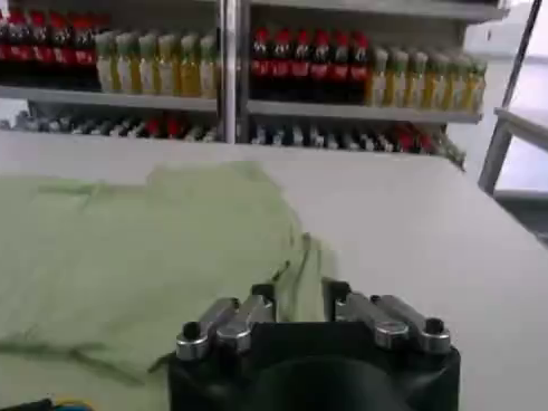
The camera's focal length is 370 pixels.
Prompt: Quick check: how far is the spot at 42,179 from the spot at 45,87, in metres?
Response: 1.049 m

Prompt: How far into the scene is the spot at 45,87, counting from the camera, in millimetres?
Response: 1363 mm

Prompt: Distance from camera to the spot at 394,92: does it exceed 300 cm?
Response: no

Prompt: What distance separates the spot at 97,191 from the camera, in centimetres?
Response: 49.7 cm

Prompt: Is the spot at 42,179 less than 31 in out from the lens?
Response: yes

